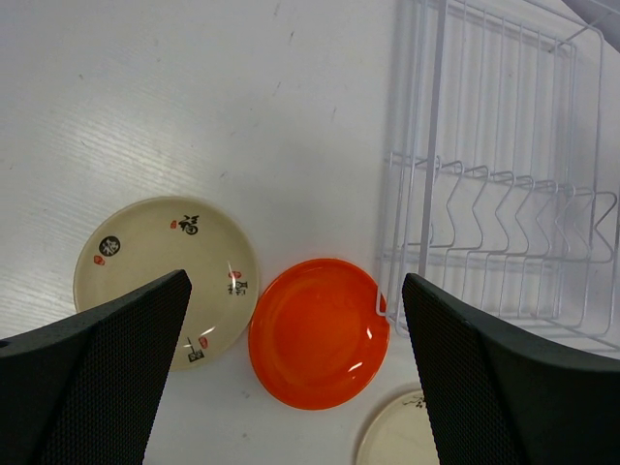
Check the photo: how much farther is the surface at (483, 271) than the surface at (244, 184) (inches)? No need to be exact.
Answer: 4
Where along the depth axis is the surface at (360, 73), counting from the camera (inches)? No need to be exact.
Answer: 16
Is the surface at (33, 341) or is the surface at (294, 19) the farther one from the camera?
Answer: surface at (294, 19)
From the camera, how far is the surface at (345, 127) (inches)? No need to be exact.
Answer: 16
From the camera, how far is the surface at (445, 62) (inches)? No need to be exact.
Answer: 17
